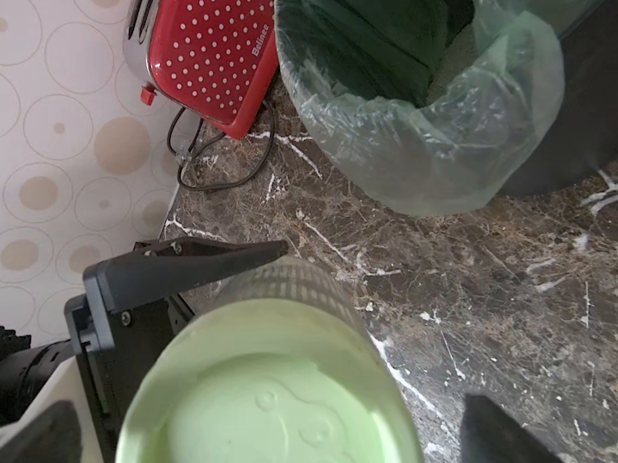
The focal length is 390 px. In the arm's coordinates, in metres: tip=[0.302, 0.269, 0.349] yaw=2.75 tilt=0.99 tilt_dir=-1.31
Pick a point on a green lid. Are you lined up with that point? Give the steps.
Green lid: at (269, 442)
Where the gripper would land if lowered straight down: (271, 419)
Gap right in the image ≈ -0.001 m
Gap up in the image ≈ -0.005 m
Image right, in the arm's axes = (cos(yaw), sin(yaw)) = (cos(2.75), sin(2.75)) = (-0.924, 0.382)
Image up, in the arm's axes = (-sin(yaw), cos(yaw)) = (-0.382, -0.924)
Move = gap right × image right + gap up × image up = -0.001 × (-0.924, 0.382) + (-0.005) × (-0.382, -0.924) = (0.003, 0.004) m
Target = tip + move = (0.302, 0.269) + (0.003, 0.004) = (0.305, 0.273) m
Distance to move = √(0.003² + 0.004²) = 0.005 m
Lined up (within 0.02 m)? 0.005 < 0.02, so yes
